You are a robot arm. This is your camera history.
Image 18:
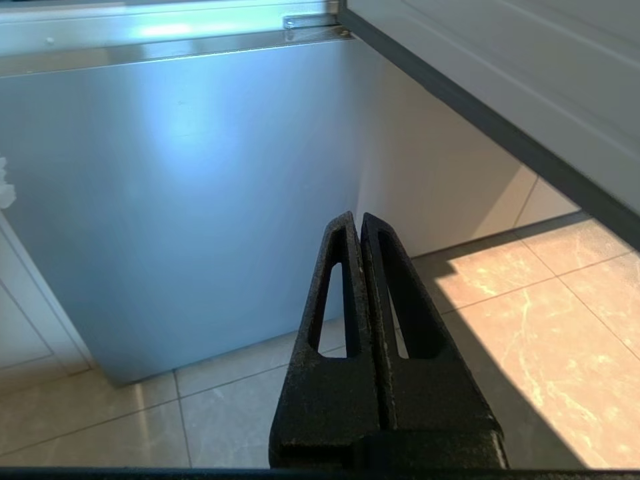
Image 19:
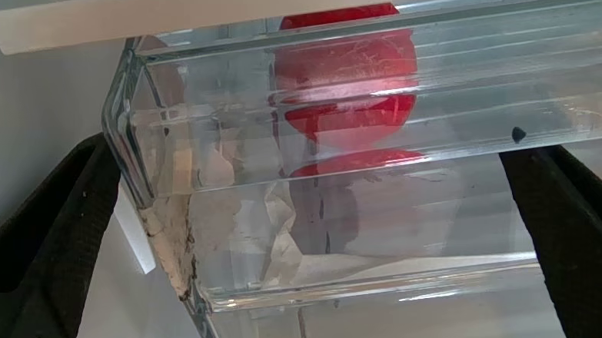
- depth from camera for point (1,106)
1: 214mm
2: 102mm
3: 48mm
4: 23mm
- 2
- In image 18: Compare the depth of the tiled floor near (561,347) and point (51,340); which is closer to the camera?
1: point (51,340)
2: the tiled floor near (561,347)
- 1
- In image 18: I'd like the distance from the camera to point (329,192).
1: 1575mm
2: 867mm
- 2
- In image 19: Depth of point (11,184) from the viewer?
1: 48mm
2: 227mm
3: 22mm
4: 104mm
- 4
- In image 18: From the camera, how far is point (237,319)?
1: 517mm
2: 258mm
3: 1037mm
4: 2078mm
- 3
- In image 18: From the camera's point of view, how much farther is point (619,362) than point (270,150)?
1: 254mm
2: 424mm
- 2
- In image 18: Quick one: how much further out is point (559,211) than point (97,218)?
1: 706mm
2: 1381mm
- 1
